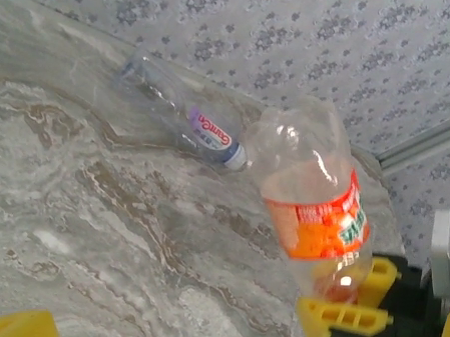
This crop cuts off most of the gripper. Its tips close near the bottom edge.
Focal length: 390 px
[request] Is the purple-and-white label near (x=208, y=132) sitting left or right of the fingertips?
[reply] My answer: left.
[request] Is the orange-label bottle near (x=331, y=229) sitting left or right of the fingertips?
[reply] My answer: right.
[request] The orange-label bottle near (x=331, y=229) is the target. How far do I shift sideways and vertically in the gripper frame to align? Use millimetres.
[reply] Shift 47mm right and 48mm down.
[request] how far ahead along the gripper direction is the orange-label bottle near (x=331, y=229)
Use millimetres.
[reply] 124mm from the fingertips.
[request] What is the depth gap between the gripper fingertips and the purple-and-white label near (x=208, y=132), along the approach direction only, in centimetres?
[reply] 36.9cm ahead.
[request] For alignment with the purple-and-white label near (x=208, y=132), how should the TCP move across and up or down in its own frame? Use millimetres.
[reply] It's 45mm left and 69mm down.
